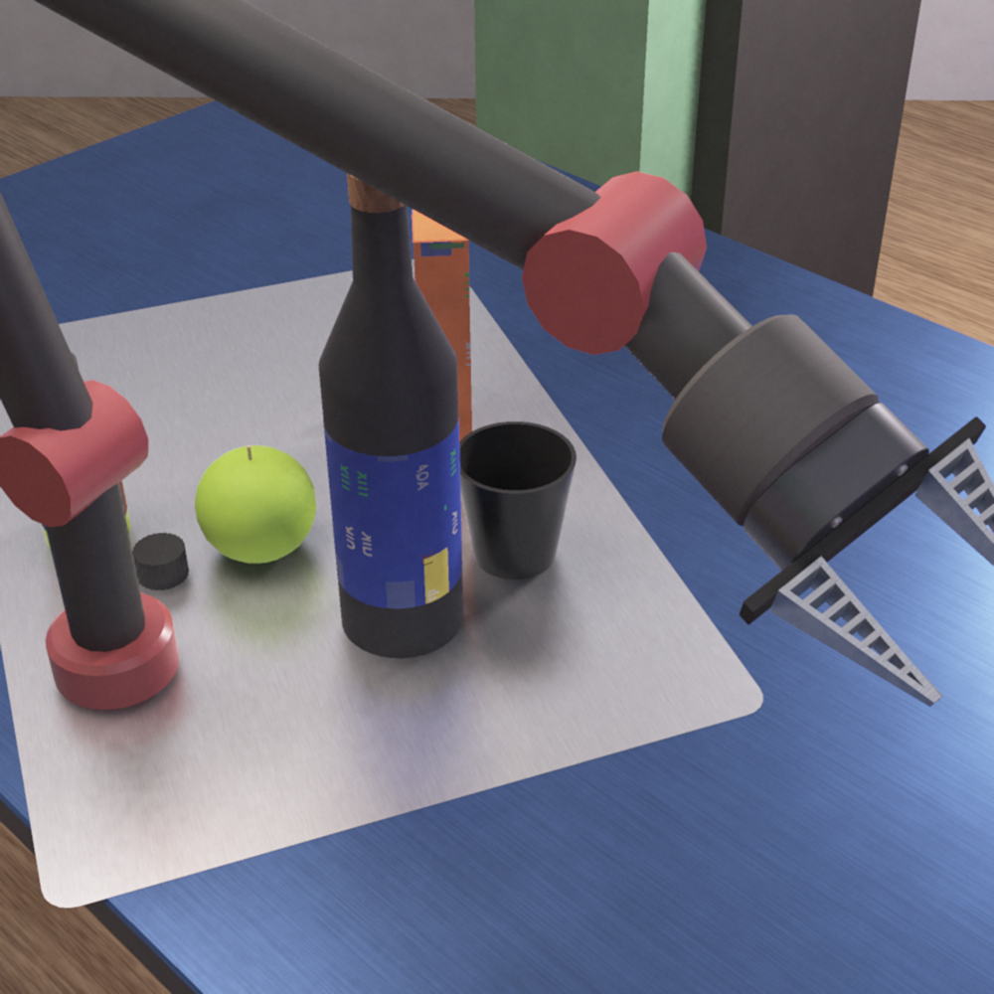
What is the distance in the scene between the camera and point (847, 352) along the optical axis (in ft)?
3.92

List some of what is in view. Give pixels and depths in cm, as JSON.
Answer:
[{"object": "cup", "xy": [518, 517], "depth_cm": 93.7}]

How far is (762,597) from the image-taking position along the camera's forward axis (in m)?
0.58

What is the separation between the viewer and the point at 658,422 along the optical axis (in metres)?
1.12

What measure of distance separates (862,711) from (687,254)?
35.9 centimetres

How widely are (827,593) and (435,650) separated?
1.266 ft

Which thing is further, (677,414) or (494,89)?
(494,89)

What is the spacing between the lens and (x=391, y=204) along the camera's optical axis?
76.6cm

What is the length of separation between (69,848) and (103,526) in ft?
0.56

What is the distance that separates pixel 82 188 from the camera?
4.687 feet

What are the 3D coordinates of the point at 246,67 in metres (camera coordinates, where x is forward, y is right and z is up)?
(0.632, -0.104, 0.178)

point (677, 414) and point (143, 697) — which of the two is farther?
point (143, 697)

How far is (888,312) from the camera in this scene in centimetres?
124.1

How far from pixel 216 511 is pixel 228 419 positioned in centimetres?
18.5

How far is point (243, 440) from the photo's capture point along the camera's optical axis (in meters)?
1.10

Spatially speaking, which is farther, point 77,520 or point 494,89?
point 494,89

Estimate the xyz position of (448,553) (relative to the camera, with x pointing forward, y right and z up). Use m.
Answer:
(0.892, -0.028, -0.033)

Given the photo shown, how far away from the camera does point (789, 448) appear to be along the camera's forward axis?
0.57 meters
